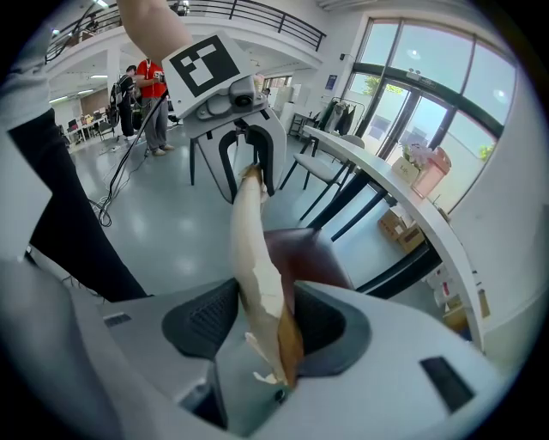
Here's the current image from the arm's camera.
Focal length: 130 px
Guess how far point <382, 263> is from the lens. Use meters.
1.076 m
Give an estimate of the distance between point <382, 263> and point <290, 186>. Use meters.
1.373 m
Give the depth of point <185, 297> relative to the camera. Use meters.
0.055 m
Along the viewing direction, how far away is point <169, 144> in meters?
1.715 m
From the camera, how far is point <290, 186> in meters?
1.550 m
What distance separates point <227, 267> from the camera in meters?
0.766 m
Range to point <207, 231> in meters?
0.893 m
